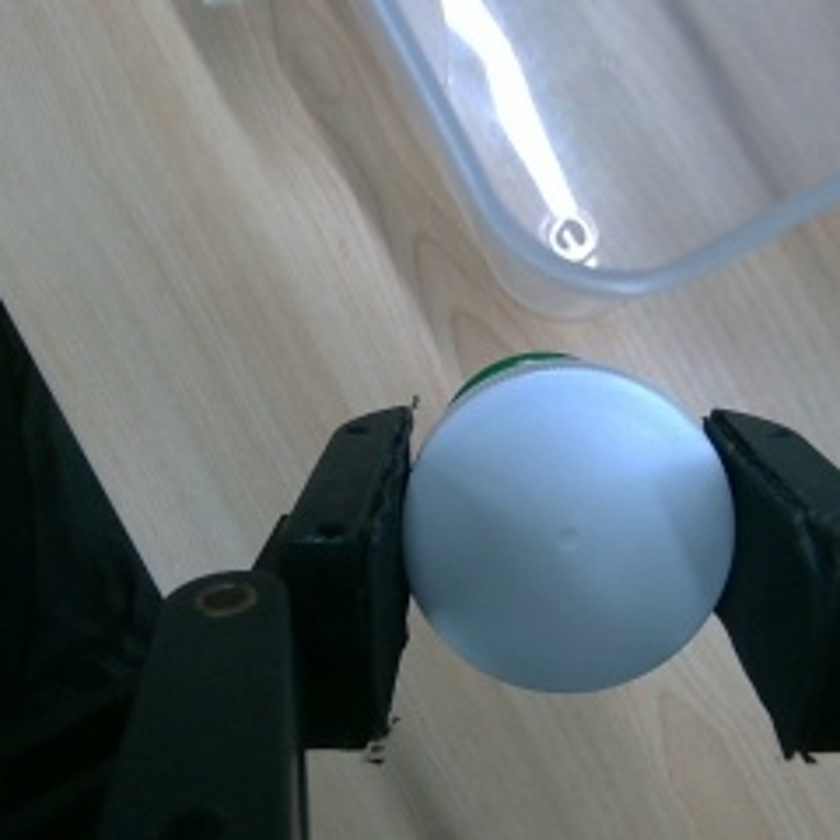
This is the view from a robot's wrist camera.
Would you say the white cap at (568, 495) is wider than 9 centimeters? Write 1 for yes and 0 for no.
0
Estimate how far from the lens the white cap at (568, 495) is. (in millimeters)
86 millimeters
